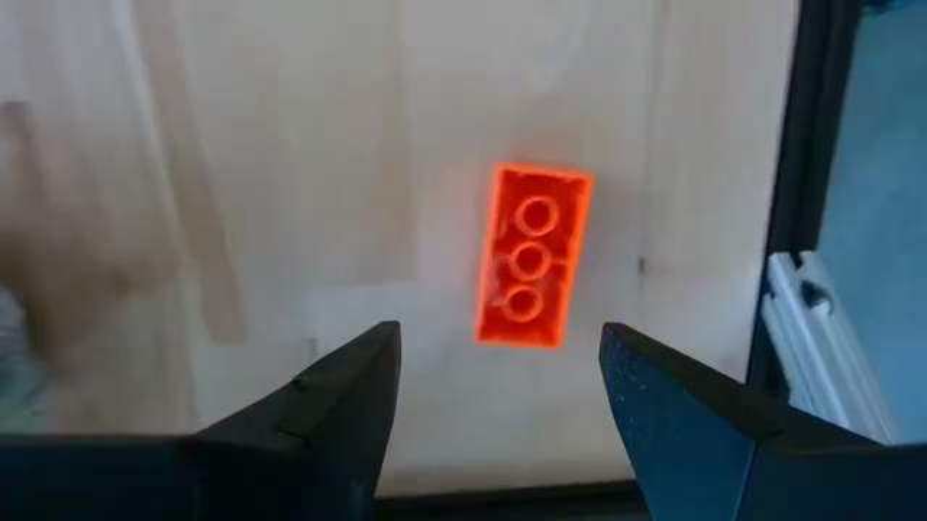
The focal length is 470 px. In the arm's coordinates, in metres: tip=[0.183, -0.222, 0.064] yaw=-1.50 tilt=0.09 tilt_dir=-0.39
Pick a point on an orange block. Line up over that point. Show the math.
Orange block: at (536, 225)
Going straight down, the gripper lands at: (487, 266)
Gap right in the picture ~ 0.018 m
Gap up in the picture ~ 0.016 m
Picture right, in the arm's axes = (cos(yaw), sin(yaw)) = (cos(-1.50), sin(-1.50)) = (0.071, -0.997)
Picture up, in the arm's axes = (-sin(yaw), cos(yaw)) = (0.997, 0.071)
Move = gap right * picture right + gap up * picture up = 0.018 * (0.071, -0.997) + 0.016 * (0.997, 0.071) = (0.017, -0.017) m
New position = tip + move = (0.183, -0.222) + (0.017, -0.017) = (0.200, -0.239) m
Distance to move = sqrt(0.017**2 + (-0.017)**2) = 0.024 m
Lined up before the move (within 0.02 m)? 0.024 >= 0.02, so no
